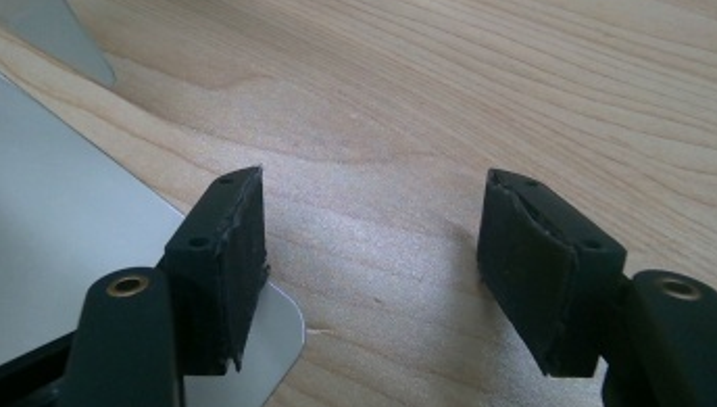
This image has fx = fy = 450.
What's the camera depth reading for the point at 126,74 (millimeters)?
Approximately 133mm.

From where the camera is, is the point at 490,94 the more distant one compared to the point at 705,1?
No.

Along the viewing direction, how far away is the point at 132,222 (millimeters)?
Approximately 96mm.

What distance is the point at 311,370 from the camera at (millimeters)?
Approximately 97mm.

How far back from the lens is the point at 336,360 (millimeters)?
Approximately 98mm.

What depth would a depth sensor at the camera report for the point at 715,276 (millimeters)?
Approximately 112mm.

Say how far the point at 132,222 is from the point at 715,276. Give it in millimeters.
Approximately 136mm.

